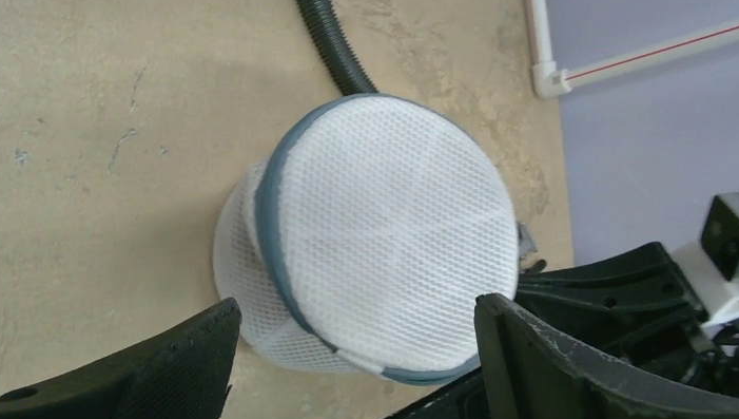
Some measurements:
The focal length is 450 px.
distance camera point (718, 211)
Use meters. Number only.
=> 0.257
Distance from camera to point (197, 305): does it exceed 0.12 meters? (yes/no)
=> yes
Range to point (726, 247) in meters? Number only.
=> 0.251
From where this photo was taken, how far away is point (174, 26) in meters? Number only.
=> 0.298
